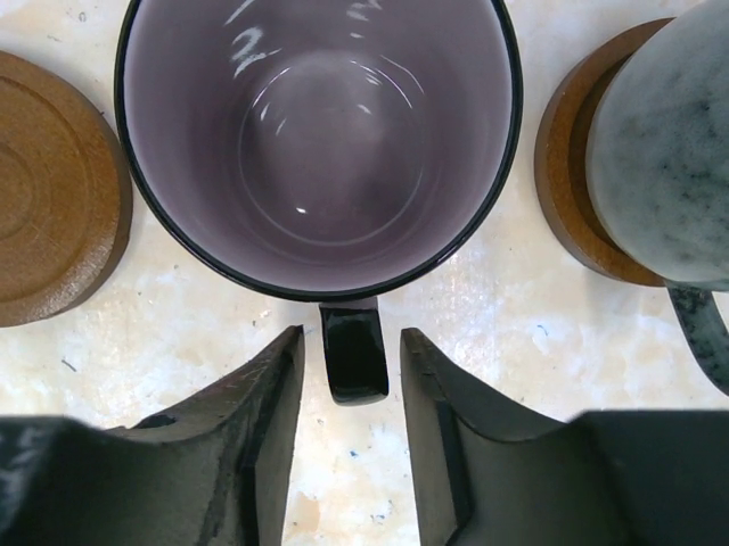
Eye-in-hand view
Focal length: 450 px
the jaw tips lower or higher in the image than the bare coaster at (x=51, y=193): Lower
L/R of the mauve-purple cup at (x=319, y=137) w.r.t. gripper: Left
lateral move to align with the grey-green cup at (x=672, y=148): Right by 9 centimeters
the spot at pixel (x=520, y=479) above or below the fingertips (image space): Below
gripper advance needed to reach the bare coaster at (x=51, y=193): 6 centimeters
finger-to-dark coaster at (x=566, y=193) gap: 11 centimeters
